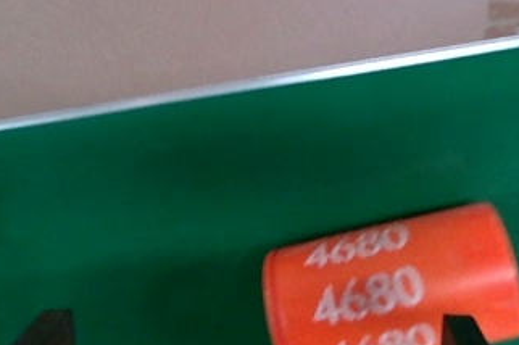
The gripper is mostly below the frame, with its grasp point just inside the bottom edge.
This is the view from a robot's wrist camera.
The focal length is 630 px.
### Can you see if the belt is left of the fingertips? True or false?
true

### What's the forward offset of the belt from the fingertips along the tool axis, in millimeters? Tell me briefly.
Roughly 75mm ahead of the tips.

